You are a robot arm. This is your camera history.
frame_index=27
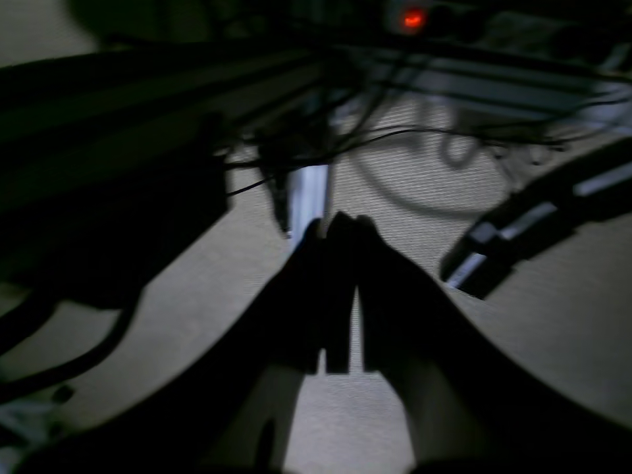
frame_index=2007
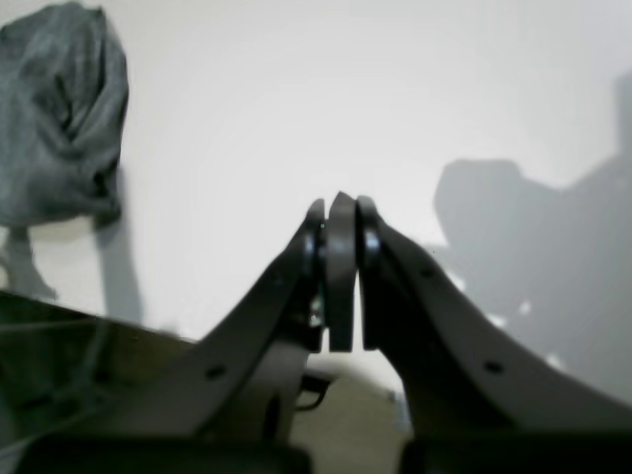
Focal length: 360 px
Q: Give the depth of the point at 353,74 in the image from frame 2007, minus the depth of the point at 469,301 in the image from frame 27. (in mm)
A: -573
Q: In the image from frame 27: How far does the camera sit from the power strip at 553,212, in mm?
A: 554
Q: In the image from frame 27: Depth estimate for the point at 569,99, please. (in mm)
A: 453
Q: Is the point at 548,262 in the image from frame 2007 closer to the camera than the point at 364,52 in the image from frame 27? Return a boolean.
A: True
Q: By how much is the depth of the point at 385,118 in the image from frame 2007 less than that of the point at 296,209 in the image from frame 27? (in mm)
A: 424
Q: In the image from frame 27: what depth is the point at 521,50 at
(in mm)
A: 447
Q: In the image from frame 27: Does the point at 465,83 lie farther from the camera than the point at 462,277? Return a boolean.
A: False
